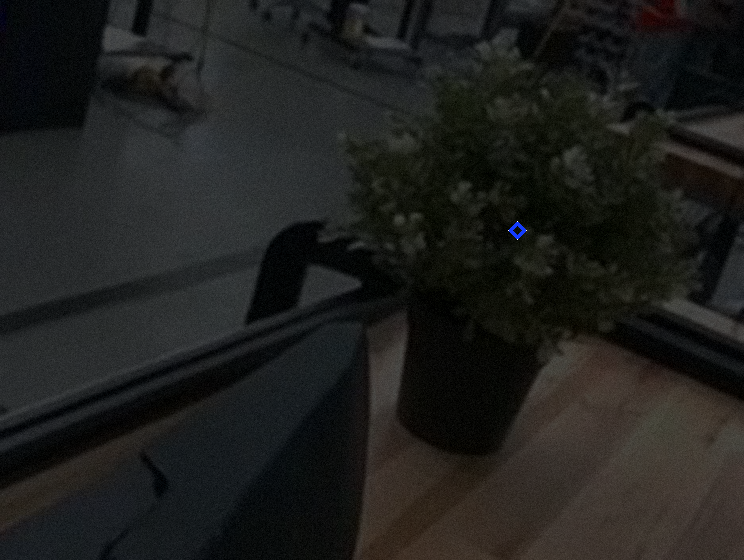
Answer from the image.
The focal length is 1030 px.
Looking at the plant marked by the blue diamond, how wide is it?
6.8 inches
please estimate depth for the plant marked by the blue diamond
19.7 inches
